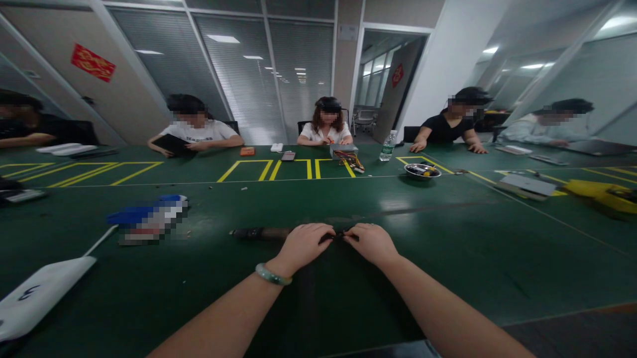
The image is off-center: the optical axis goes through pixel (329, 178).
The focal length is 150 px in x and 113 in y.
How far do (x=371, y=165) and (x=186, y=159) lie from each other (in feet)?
3.748

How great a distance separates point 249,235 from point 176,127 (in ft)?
4.637

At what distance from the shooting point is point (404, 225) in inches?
17.92

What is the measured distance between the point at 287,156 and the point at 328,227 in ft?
2.339

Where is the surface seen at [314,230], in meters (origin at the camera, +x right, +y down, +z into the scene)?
(-0.036, 0.164, 0.363)

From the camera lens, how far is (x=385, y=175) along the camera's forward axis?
78.1cm

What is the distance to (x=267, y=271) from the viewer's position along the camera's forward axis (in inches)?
11.09

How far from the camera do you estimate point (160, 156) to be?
0.934 m

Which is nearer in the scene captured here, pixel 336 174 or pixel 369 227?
pixel 369 227

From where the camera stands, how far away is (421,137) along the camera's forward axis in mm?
1243

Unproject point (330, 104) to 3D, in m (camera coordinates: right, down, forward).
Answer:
(0.004, -0.702, 1.113)

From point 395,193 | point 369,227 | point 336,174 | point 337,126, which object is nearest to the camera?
point 369,227

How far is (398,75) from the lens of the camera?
2.552 m

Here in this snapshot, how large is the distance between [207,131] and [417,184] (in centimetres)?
154.7

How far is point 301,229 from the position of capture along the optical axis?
14.54 inches

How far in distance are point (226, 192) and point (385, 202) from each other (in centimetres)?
61.3

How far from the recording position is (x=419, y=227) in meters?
0.450

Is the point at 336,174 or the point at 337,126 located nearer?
the point at 336,174

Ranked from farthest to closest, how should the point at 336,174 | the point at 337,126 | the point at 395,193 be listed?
the point at 337,126, the point at 336,174, the point at 395,193

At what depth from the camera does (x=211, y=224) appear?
1.497 ft

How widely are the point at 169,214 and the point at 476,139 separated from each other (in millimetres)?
1932

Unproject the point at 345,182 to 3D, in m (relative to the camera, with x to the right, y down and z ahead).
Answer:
(0.074, 0.029, 0.701)
